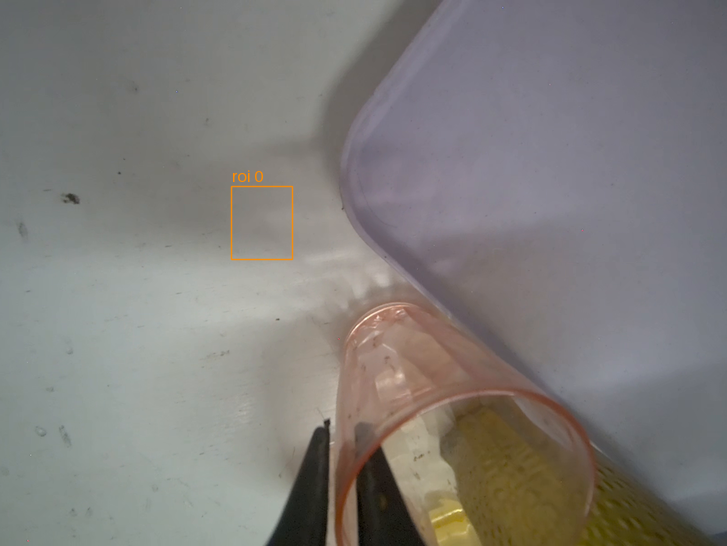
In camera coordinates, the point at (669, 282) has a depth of 167 millimeters.
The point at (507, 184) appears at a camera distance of 139 millimeters.
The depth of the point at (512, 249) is 148 millimeters.
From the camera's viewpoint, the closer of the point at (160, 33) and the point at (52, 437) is the point at (160, 33).
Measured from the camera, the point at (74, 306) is 125 millimeters away.
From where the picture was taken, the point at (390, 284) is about 147 millimeters away.
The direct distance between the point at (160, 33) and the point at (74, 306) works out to 111 millimeters.
